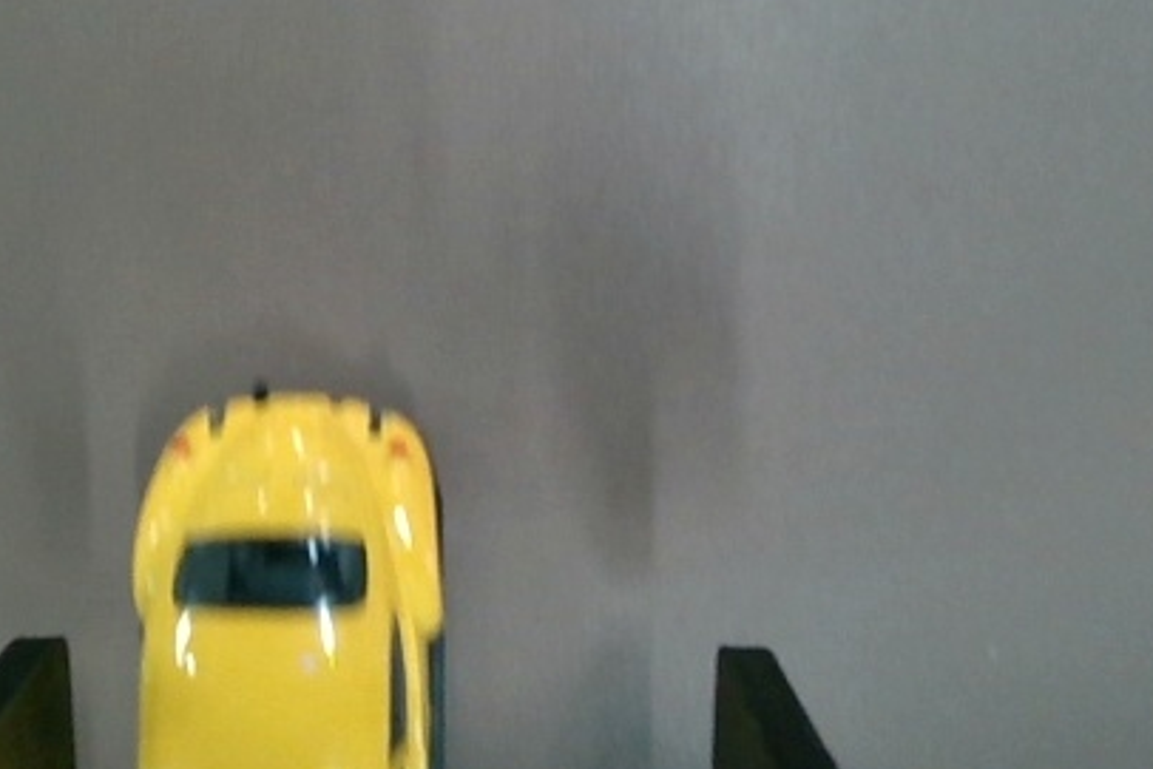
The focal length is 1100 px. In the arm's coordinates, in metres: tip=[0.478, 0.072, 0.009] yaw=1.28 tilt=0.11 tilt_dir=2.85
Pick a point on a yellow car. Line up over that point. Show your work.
Yellow car: pixel (288, 563)
Spot straight below the gripper: (403, 670)
Gap right in the picture ≈ -0.014 m
Gap up in the picture ≈ 0.020 m
Picture right, in the arm's axes = (cos(yaw), sin(yaw)) = (cos(1.28), sin(1.28)) = (0.287, 0.958)
Picture up, in the arm's axes = (-sin(yaw), cos(yaw)) = (-0.958, 0.287)
Move = gap right · picture right + gap up · picture up = -0.014 · (0.287, 0.958) + 0.020 · (-0.958, 0.287) = (-0.023, -0.008) m
Target = tip + move = (0.478, 0.072) + (-0.023, -0.008) = (0.455, 0.064) m
Length of the move = √((-0.023)² + (-0.008)²) = 0.024 m
Lined up before the move (within 0.02 m)? 0.024 ≥ 0.02, so no
